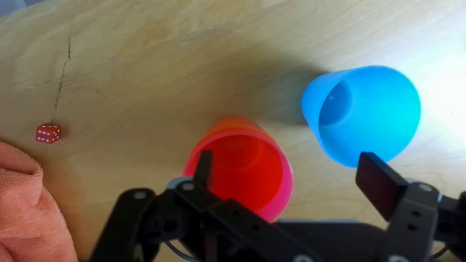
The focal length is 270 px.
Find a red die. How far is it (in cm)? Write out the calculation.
Pixel: (47, 131)
Edge pixels: (46, 143), (48, 123)
Size in the image = sqrt((48 - 46)^2 + (143 - 123)^2) = 20 px
True size: about 2.0 cm
Distance = focal length * true size / size in the image = 270 * 2.0 / 20 = 27.0 cm
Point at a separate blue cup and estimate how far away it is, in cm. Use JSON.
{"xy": [361, 102], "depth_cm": 26.3}
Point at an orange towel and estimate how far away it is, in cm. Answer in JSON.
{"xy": [36, 241], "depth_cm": 27.6}
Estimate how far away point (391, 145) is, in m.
0.209
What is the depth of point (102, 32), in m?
0.252
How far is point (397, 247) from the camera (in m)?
0.073
